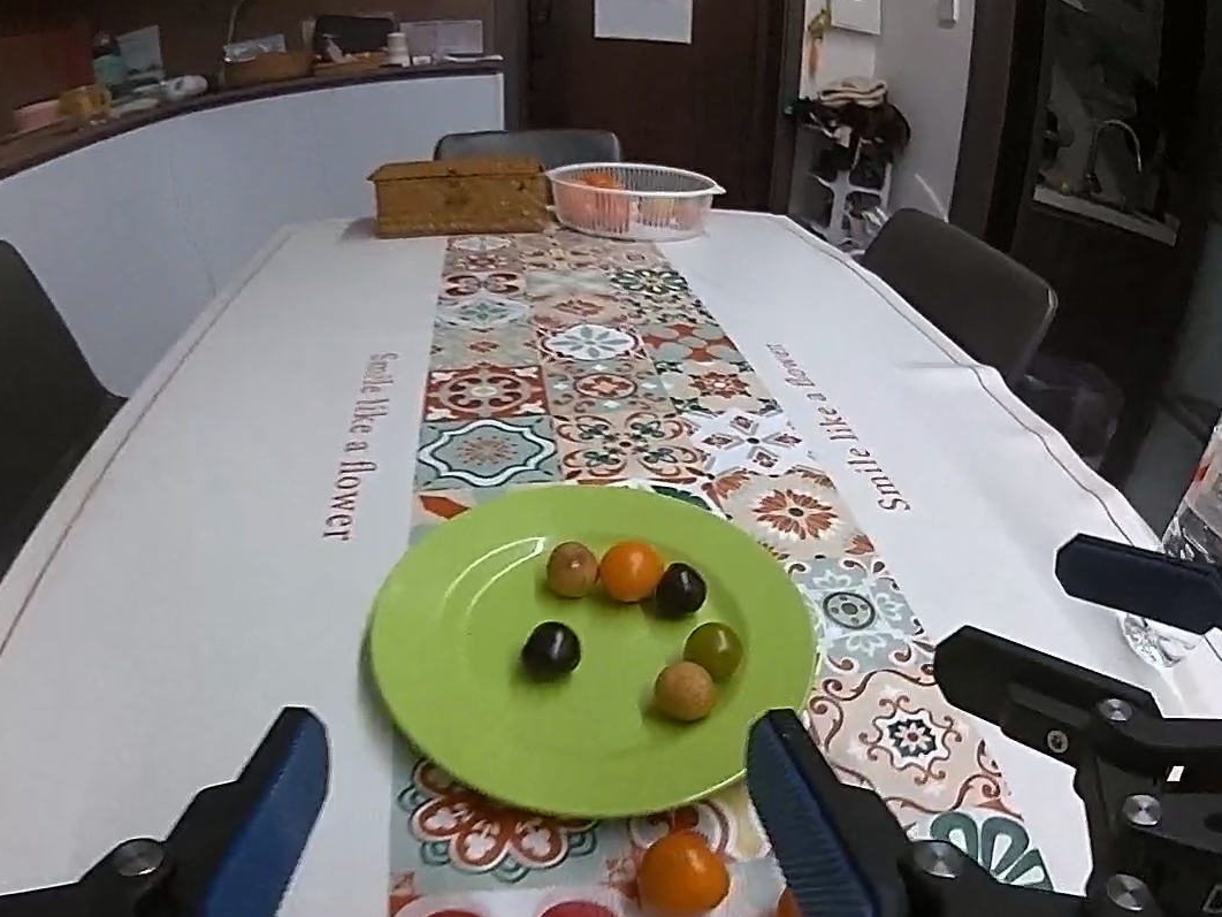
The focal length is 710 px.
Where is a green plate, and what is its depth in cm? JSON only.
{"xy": [574, 747], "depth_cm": 29.7}
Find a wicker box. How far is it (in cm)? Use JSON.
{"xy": [459, 196], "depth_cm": 92.2}
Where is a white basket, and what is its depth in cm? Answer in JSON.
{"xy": [657, 201], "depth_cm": 87.9}
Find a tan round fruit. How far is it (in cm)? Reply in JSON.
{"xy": [682, 689], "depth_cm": 29.8}
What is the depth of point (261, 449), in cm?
50.5
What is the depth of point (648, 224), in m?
0.903
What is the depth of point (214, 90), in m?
1.621
